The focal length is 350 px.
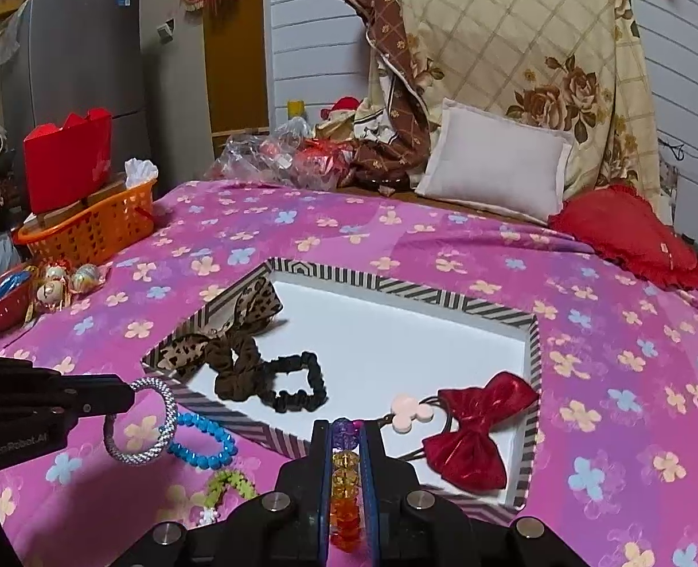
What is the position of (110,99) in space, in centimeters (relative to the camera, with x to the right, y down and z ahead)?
(-94.6, -81.1, 106.9)

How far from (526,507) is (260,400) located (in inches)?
9.26

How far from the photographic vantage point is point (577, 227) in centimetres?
68.9

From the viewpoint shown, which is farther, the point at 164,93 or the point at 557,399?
the point at 164,93

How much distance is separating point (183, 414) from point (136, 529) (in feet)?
0.36

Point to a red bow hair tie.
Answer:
(478,429)

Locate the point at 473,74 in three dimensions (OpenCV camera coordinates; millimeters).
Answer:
(386, -674, 925)

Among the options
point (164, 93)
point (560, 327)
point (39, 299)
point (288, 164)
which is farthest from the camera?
point (164, 93)

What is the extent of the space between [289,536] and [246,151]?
111.9 cm

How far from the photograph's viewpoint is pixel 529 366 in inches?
11.89

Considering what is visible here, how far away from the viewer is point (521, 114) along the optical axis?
37.03 inches

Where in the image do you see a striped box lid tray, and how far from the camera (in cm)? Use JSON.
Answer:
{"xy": [530, 360], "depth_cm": 30.5}

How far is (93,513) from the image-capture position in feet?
0.57

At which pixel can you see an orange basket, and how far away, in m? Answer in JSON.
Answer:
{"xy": [94, 228], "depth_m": 0.547}

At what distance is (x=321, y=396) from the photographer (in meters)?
0.28

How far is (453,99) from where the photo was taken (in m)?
1.02

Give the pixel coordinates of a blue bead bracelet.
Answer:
[203, 443]

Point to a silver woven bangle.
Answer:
(157, 423)

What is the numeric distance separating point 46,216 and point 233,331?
0.50 meters

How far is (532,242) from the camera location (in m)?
0.58

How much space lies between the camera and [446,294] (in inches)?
14.85

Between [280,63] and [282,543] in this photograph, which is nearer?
[282,543]

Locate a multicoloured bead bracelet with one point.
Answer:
(344, 486)
